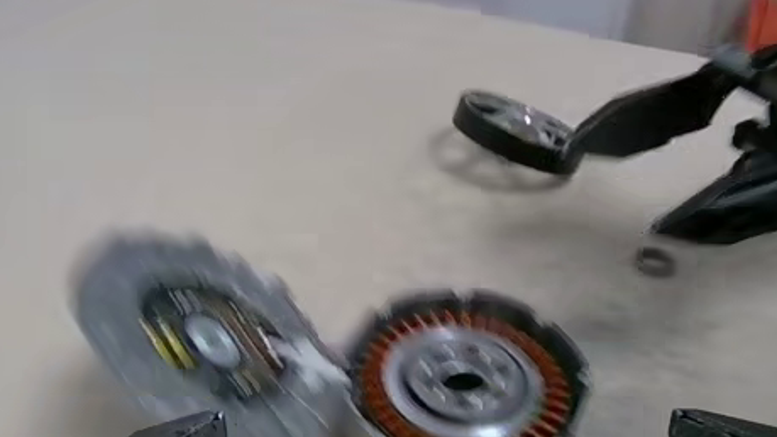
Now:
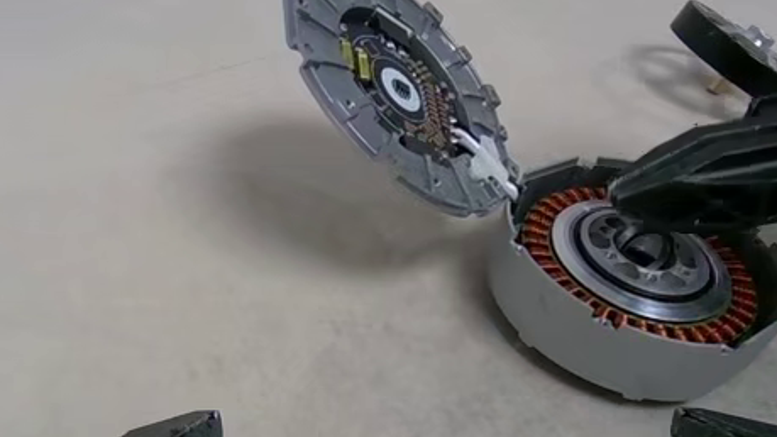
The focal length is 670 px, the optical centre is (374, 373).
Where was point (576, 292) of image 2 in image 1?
out of view
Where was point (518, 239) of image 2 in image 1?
[363, 411]
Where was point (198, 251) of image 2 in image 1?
out of view
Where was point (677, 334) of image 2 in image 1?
out of view
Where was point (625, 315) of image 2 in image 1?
out of view
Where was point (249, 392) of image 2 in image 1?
out of view
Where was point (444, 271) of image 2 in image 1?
out of view
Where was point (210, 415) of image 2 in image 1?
on the gripper
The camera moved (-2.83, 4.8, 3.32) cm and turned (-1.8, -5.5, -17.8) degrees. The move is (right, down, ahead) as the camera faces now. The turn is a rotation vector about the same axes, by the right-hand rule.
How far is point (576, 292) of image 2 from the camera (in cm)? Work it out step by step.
In image 1: out of view, so can't triangulate
Depth by eye ≈ 18.8 cm
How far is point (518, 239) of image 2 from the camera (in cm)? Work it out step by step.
In image 1: (363, 411)
Lens distortion: small
Corrected for the turn = (363, 411) rotated by (1.8, 5.5, 17.8) degrees = (418, 395)
Parallax in y = 395 - 239 = 156 px
Pixels from centre = 395 - 373 = 22 px
Depth = (focal length · move down - pixels from centre · move ahead) / parallax = (670 · 4.8 - 22 · 3.32) / 156 = (3216 - 73.04) / 156 = 3142.96 / 156 = 20.1 cm
